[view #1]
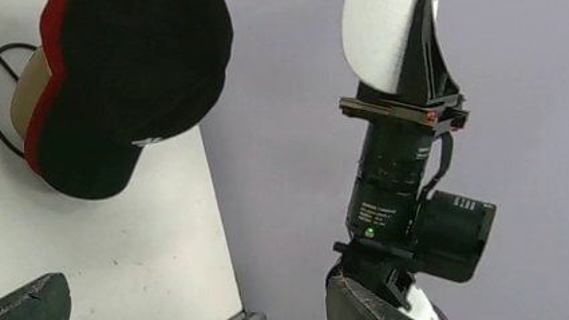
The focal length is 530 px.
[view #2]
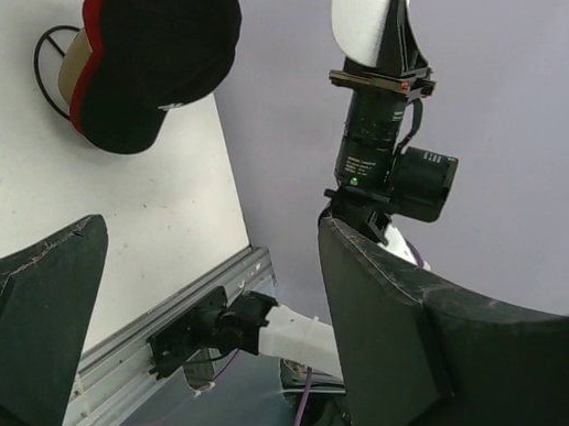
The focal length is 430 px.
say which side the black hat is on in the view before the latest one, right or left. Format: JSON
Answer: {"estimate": "left"}
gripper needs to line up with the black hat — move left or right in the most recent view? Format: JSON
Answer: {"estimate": "left"}
